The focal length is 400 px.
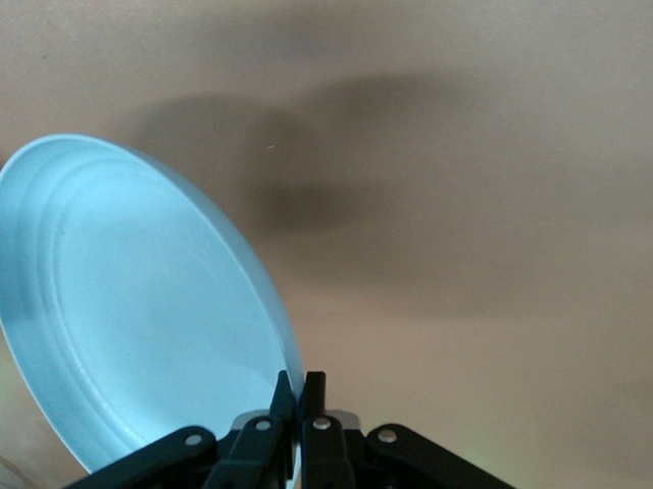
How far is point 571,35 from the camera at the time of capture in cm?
22.5

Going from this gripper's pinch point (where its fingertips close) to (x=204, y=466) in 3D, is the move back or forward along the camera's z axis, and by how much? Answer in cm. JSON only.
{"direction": "back", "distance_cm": 5.9}

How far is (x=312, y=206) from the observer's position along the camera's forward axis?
0.321 m

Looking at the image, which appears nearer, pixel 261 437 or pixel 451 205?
pixel 261 437

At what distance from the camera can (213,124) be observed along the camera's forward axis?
0.298 meters

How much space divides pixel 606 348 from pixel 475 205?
189 millimetres

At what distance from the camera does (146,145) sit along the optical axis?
320 mm

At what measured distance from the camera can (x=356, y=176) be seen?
0.300 metres

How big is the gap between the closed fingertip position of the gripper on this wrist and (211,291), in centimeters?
5.7

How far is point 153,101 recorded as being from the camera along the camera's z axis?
297mm

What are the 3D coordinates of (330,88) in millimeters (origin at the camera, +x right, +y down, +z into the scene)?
(1, -107, 267)

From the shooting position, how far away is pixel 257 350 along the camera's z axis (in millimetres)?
174

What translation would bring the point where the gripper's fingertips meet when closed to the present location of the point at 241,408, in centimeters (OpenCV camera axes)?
(-3.2, 1.9, 2.7)

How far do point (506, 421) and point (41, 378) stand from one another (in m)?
0.427

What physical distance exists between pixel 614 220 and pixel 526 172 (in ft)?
0.246

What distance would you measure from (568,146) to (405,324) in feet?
0.661

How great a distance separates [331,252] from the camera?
0.344 meters

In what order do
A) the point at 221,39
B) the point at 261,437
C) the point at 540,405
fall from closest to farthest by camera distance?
the point at 261,437 → the point at 221,39 → the point at 540,405

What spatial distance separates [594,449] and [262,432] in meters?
0.468

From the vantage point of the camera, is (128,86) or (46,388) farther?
(128,86)

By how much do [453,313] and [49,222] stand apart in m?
0.306

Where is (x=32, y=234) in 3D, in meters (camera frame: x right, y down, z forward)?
(-0.141, -0.005, 0.185)

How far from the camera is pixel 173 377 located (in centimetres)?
19.9

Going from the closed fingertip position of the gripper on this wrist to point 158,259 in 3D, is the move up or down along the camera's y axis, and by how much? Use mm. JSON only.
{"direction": "up", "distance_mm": 54}

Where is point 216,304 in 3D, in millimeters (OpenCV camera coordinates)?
(-49, 25, 172)

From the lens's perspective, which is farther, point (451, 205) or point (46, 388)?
point (451, 205)

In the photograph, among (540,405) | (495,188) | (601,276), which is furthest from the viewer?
(540,405)
